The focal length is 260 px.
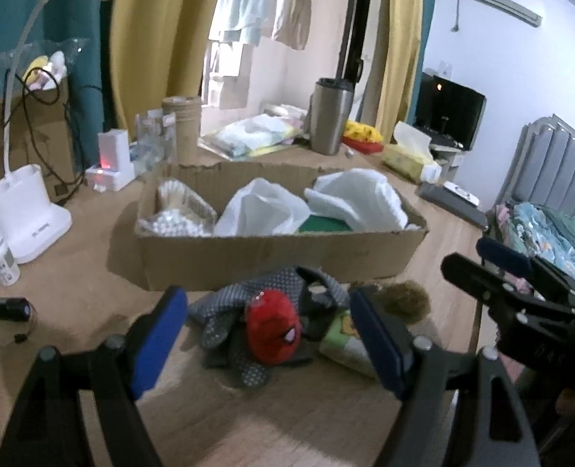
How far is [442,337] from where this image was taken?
20.6 centimetres

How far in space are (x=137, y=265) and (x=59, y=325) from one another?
99 mm

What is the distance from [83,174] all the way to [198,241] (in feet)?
0.946

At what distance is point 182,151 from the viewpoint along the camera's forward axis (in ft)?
1.298

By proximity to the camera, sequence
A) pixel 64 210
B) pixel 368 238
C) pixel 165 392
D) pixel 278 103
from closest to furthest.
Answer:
pixel 165 392 → pixel 368 238 → pixel 64 210 → pixel 278 103

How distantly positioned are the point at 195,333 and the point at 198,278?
44 millimetres

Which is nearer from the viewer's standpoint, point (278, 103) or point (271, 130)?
point (271, 130)

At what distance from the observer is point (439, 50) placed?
1399 mm

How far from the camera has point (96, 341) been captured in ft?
0.467

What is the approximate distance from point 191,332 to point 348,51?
122.8 cm

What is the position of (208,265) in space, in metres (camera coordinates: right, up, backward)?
(-0.058, -0.024, -0.184)

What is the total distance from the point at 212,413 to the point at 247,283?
0.345 ft

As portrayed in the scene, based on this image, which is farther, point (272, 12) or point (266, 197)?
point (272, 12)

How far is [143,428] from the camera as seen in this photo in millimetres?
41

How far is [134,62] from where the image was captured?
31.3 cm

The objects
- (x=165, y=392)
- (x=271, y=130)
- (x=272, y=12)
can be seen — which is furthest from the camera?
(x=272, y=12)

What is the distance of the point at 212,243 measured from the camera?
169mm

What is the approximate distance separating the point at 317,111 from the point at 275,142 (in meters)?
0.112

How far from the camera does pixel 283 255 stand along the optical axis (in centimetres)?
19.2

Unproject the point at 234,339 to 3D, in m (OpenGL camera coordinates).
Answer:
(-0.034, -0.071, -0.159)

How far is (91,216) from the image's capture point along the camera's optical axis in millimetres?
255

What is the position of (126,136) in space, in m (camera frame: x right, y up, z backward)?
(-0.227, 0.138, -0.294)

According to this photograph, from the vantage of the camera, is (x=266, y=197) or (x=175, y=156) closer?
(x=266, y=197)
